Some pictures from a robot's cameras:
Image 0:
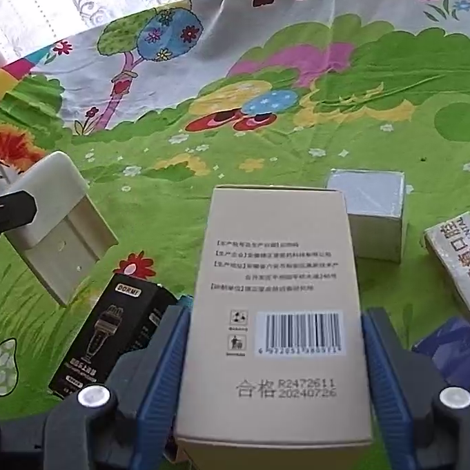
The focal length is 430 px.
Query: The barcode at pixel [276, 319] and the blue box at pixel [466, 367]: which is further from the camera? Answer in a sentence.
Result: Given the barcode at pixel [276, 319] and the blue box at pixel [466, 367], the farther one from the lens is the blue box.
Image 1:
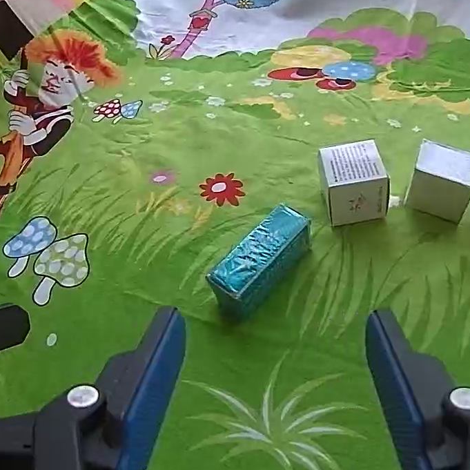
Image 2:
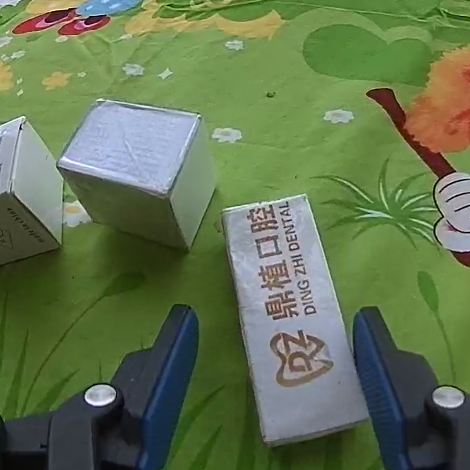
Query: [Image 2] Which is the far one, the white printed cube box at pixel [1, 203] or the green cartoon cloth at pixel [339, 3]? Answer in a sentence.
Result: Of the white printed cube box at pixel [1, 203] and the green cartoon cloth at pixel [339, 3], the camera is farther from the green cartoon cloth.
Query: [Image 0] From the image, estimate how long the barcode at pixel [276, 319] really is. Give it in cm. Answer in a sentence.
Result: The longest measurement of the barcode at pixel [276, 319] is around 2.1 cm.
